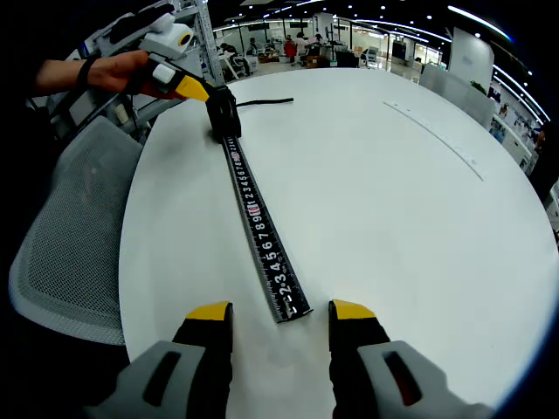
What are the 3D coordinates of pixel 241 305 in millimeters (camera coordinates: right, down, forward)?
(-34, 73, 136)

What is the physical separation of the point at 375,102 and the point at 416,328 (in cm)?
48.8

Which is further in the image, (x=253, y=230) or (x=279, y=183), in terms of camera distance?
(x=279, y=183)

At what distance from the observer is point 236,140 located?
0.261 meters

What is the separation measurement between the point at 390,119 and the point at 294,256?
0.362 metres

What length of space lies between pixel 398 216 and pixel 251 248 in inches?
6.12

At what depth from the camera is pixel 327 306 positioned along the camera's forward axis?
13.0 centimetres

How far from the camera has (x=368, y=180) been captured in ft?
0.671

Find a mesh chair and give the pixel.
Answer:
(62, 254)

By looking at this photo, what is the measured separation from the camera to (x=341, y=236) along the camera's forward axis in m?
0.165

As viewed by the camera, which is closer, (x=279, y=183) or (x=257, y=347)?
(x=257, y=347)

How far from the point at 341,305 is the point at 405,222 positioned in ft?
0.420

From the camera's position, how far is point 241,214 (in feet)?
0.628

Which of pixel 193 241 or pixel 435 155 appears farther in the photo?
pixel 435 155

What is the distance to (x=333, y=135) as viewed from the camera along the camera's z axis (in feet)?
0.879

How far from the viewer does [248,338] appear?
0.392ft

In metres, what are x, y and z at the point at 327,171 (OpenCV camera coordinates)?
(0.056, -0.054, 0.218)

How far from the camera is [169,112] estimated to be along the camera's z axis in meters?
0.514
